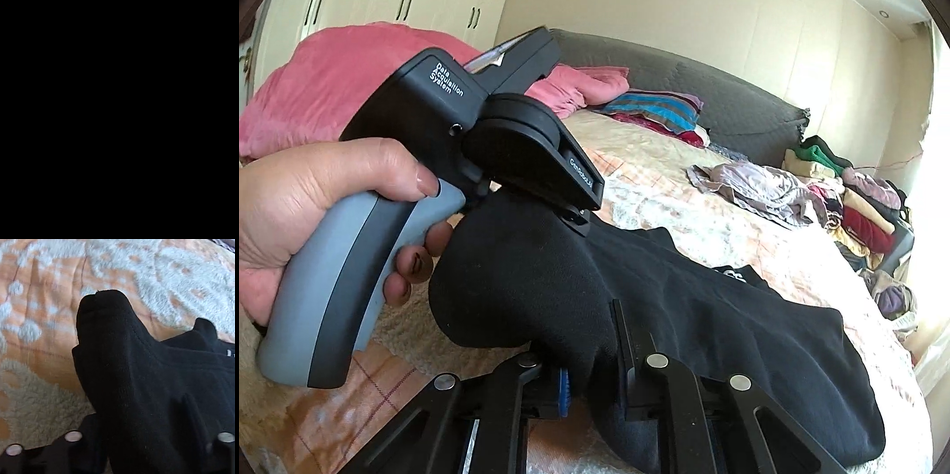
The surface at [10, 426] sits 12 cm from the camera.
In this image, the depth of the surface at [60, 355] is roughly 16 cm.
The Euclidean distance from the surface at [172, 292] to the surface at [10, 426] measures 24 cm.
Looking at the surface at [48, 244] and the surface at [202, 297], the camera sits closer to the surface at [48, 244].
The surface at [163, 279] has a depth from the camera of 27 cm.
